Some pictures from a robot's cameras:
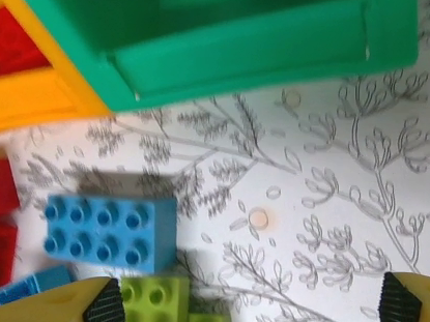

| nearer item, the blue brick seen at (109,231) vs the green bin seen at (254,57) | the green bin |
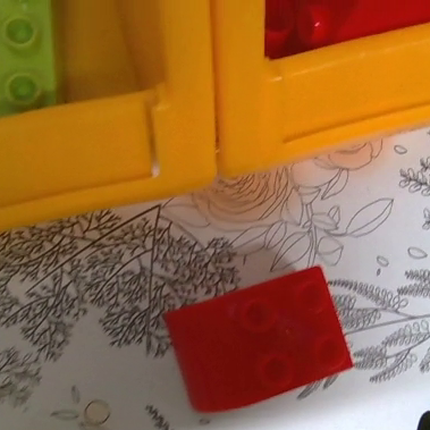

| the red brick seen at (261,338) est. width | 1.2 inches |
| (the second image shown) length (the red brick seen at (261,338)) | 1.9 inches |
